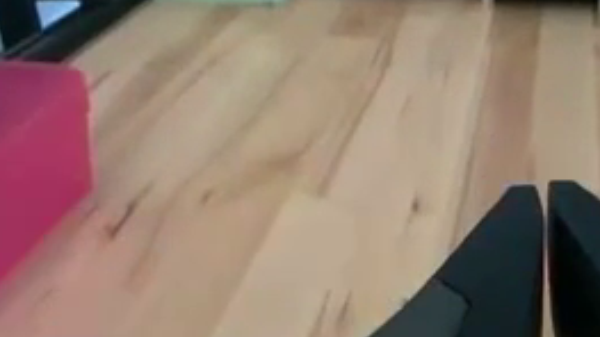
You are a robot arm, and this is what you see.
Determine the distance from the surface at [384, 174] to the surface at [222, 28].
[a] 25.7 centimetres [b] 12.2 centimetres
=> [a]
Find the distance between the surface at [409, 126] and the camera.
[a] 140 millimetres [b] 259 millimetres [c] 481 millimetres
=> [c]
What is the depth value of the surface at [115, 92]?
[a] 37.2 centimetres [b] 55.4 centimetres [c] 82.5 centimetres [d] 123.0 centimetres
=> [b]
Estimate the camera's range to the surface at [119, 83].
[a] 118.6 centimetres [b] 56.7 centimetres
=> [b]
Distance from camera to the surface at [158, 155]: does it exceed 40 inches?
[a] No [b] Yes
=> [a]
